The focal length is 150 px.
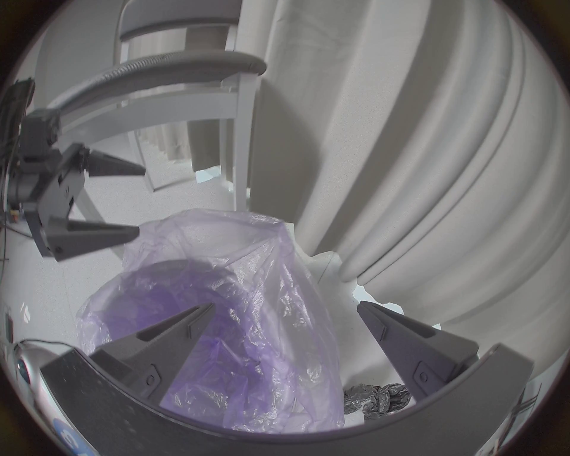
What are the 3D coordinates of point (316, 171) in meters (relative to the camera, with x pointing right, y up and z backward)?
(0.076, 0.143, -0.365)

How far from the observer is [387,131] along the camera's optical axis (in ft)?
0.629

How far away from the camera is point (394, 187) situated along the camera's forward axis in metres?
0.278

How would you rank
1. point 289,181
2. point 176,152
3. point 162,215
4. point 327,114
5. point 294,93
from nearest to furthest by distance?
point 294,93
point 327,114
point 289,181
point 162,215
point 176,152

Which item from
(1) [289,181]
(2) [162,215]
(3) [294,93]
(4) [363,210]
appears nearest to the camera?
(3) [294,93]

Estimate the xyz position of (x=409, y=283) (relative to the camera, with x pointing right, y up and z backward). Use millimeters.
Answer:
(303, -135, -300)

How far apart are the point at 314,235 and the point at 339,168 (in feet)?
0.620

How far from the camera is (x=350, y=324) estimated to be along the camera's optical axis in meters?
0.362

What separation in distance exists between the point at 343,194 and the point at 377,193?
3.66 inches

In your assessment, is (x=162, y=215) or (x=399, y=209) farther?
(x=162, y=215)

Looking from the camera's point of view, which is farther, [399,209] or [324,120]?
[324,120]

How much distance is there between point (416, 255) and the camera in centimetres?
26.1

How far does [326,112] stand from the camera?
0.896 feet

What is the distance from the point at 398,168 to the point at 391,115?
0.121 meters

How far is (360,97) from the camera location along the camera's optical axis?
201mm

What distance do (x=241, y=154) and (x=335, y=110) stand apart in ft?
0.724

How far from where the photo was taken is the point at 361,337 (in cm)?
33.8

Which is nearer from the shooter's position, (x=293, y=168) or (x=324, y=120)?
(x=324, y=120)

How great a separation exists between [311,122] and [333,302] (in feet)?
1.508

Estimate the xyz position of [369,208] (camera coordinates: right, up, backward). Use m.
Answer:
(0.202, 0.048, -0.340)

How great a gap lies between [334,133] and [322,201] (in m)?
0.154

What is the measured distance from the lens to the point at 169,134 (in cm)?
56.8

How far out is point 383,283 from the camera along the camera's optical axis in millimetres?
350
